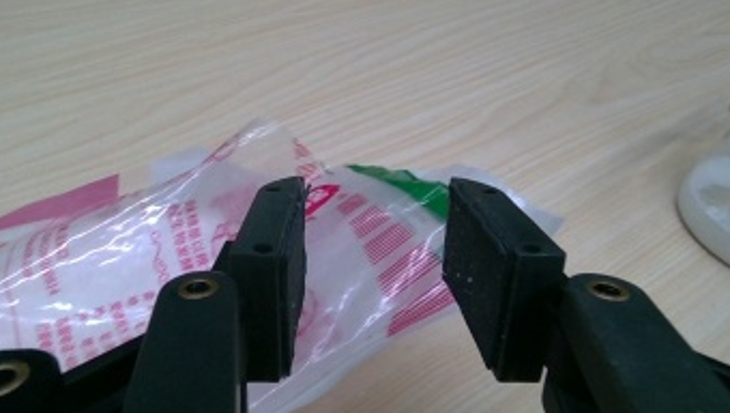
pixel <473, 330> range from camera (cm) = 9.5
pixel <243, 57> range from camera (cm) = 31.2
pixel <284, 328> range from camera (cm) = 8.1
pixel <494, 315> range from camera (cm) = 8.4
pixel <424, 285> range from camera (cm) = 13.9
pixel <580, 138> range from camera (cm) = 28.6
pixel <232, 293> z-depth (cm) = 7.0
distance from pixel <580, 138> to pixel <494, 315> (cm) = 23.6
